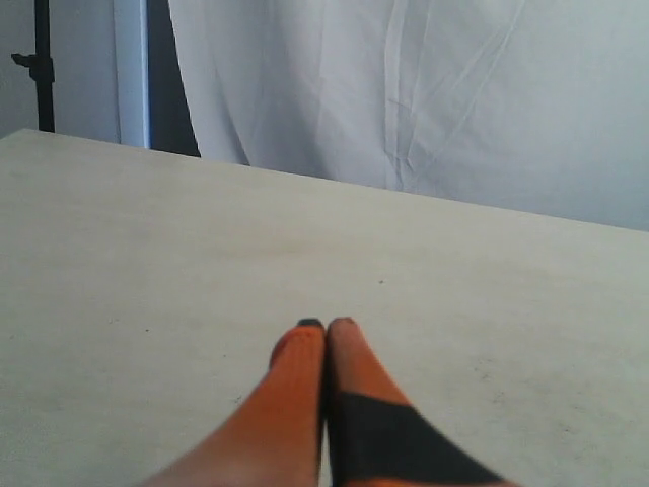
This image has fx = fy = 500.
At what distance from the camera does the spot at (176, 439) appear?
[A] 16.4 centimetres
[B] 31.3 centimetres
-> B
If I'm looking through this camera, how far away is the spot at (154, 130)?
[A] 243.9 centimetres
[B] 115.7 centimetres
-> B
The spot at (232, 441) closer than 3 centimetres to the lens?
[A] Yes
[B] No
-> B
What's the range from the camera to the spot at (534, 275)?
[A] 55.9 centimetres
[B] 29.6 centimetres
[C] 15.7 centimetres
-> A
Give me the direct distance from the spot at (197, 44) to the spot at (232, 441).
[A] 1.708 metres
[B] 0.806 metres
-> B
